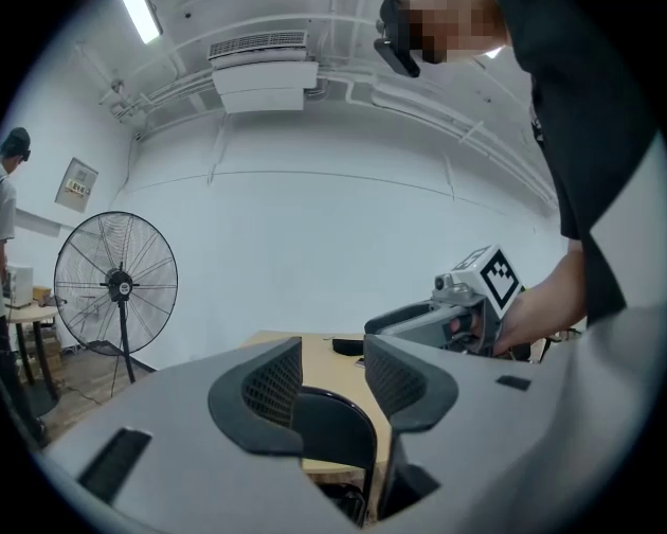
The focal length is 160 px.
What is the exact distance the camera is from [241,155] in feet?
4.41

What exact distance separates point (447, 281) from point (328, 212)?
1308 mm

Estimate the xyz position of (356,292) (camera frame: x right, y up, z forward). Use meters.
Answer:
(0.192, -0.220, 1.334)

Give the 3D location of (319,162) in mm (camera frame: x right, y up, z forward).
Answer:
(-143, 1039, 1414)

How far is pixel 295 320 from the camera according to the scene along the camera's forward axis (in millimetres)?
1262

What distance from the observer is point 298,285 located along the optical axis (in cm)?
129.0

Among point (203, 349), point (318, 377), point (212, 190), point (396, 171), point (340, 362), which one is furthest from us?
point (396, 171)

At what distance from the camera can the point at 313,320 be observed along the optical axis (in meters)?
1.28

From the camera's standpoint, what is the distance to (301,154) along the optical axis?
140.5 cm

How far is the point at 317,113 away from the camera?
1.48m

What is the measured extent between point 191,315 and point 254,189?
131.7 centimetres

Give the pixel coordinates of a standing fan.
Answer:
(115, 285)

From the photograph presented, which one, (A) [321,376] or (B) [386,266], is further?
(B) [386,266]

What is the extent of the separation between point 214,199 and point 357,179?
1.42 m

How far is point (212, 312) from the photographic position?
1182mm

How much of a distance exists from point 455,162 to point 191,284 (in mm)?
3416

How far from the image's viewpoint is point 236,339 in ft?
3.89

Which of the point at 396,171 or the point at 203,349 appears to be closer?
the point at 203,349
